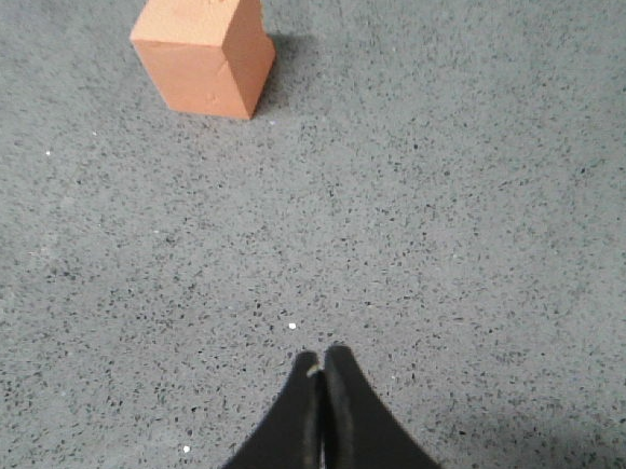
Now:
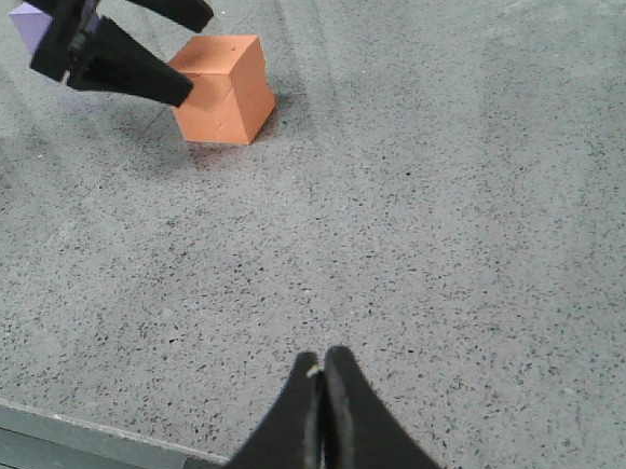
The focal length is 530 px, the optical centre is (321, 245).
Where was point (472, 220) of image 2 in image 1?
[524, 248]
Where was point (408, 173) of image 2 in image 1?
[446, 172]
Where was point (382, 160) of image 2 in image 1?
[414, 150]
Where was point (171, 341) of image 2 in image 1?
[193, 410]
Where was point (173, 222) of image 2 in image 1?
[173, 239]
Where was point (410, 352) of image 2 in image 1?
[461, 434]
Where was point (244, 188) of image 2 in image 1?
[251, 188]
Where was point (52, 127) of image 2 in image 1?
[3, 82]
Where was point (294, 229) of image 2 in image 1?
[316, 253]
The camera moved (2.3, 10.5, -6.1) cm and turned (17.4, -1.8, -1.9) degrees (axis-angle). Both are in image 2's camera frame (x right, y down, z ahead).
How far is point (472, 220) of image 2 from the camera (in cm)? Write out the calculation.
Same point in image 1: (524, 248)
Lens distortion: small
Corrected for the turn = (524, 248) rotated by (-17.4, 1.8, 1.9) degrees = (552, 423)
Disparity in y = 423 − 220 = 203 px
Pixels from centre = 423 − 245 = 178 px
Depth = (focal length × move down − pixels from centre × move ahead) ÷ disparity = (530 × 10.5 − 178 × (-6.1)) ÷ 203 = (5565 − (-1085.8)) ÷ 203 = 6650.8 ÷ 203 = 32.8 cm
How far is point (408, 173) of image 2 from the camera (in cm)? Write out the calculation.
Same point in image 1: (446, 172)
Lens distortion: small
Corrected for the turn = (446, 172) rotated by (-17.4, 1.8, 1.9) degrees = (464, 339)
Disparity in y = 339 − 173 = 166 px
Pixels from centre = 339 − 245 = 94 px
Depth = (focal length × move down − pixels from centre × move ahead) ÷ disparity = (530 × 10.5 − 94 × (-6.1)) ÷ 166 = (5565 − (-573.4)) ÷ 166 = 6138.4 ÷ 166 = 37.0 cm
